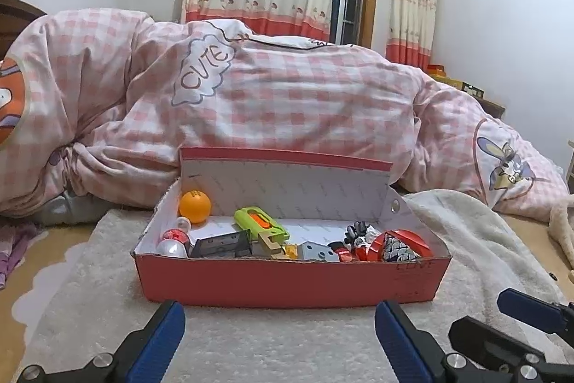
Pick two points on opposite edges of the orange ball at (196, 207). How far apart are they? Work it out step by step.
Actual span ~ 3.9 cm
Edge pixels: (181, 196), (208, 215)
Span in the image = sqrt((208 - 181)**2 + (215 - 196)**2) = 33 px
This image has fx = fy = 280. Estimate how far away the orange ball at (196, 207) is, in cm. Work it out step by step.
Depth = focal length * actual span / span in the image = 280 * 3.9 / 33 = 33.1 cm
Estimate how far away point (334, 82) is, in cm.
35.2
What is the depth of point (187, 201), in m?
0.318
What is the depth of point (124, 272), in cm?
24.5
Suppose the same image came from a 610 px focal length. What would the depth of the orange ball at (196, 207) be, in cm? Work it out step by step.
Depth = focal length * actual span / span in the image = 610 * 3.9 / 33 = 72.1 cm
